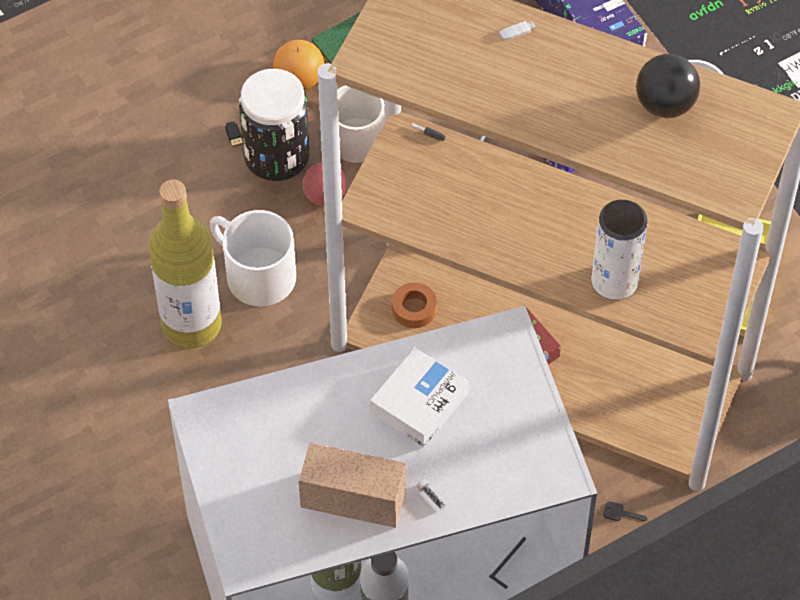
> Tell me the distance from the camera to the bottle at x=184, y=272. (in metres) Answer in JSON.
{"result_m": 3.0}
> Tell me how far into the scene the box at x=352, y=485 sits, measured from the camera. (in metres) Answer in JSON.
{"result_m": 2.7}
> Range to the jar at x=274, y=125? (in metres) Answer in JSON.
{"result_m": 3.2}
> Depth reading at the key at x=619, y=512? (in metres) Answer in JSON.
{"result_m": 3.0}
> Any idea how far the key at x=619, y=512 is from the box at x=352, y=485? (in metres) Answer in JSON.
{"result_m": 0.5}
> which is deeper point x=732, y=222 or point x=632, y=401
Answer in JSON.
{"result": "point x=632, y=401"}
